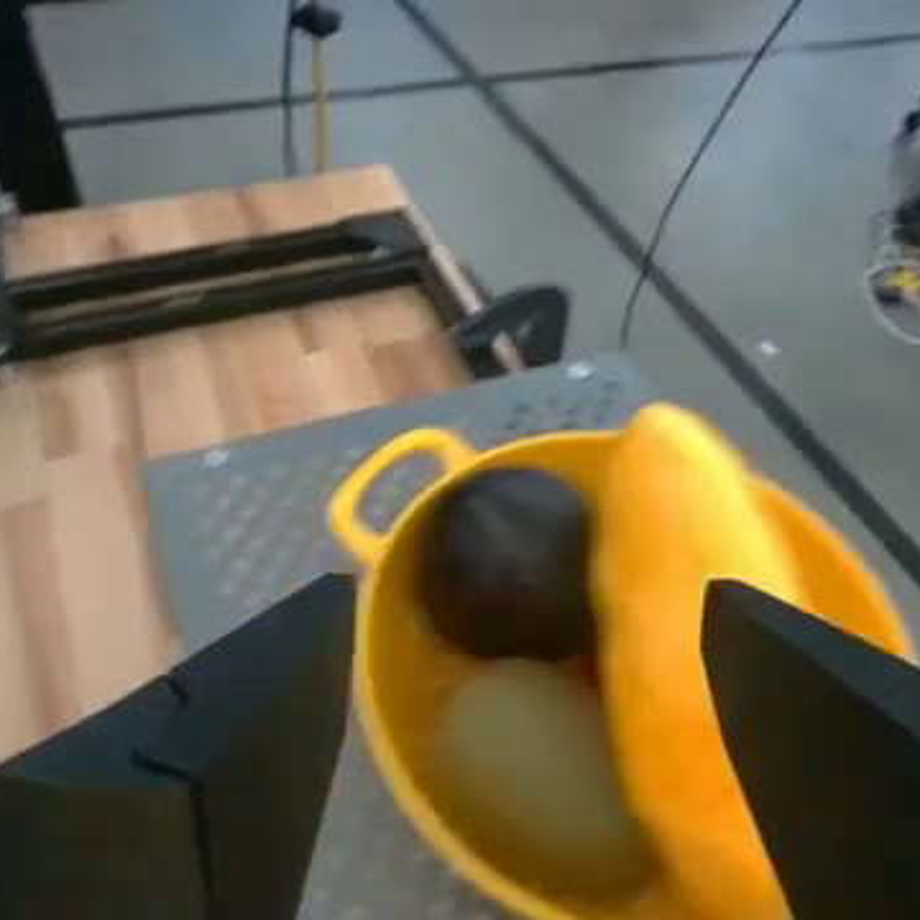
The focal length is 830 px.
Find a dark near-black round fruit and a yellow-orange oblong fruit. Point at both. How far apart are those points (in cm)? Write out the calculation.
Dark near-black round fruit: at (509, 568), depth ~ 22.3 cm
Yellow-orange oblong fruit: at (668, 601), depth ~ 18.5 cm
Offset in the image plane ~ 3.4 cm
Depth offset = 22.3 - 18.5 = 3.8 cm
Total distance = sqrt(offset in the image plane**2 + depth offset**2) = sqrt(3.4**2 + 3.8**2) = 5.1 cm
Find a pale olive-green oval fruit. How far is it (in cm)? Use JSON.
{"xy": [540, 742], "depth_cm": 20.8}
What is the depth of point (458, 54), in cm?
302.3
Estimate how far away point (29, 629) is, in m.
0.454
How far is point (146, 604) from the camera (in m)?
0.471
